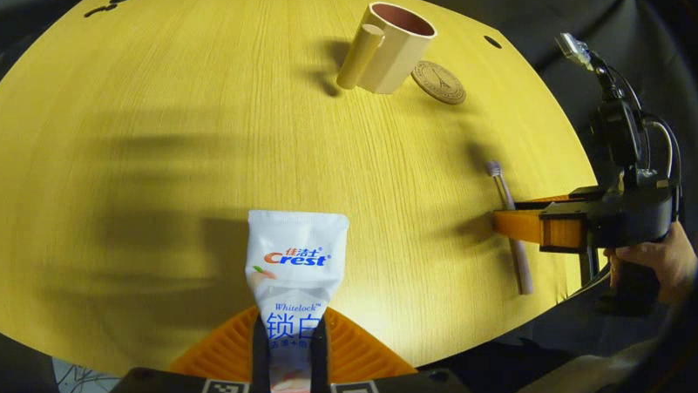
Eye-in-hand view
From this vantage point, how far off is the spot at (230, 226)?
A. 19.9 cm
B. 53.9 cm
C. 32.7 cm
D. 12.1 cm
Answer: A
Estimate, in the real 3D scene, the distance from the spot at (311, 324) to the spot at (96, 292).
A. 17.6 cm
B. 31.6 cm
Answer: A
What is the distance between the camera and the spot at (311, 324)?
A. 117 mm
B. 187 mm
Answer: A
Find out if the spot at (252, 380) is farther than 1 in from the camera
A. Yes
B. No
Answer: A
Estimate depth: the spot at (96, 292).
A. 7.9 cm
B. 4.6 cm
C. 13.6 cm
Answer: C
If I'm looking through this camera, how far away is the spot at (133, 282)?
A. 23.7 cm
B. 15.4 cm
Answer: B
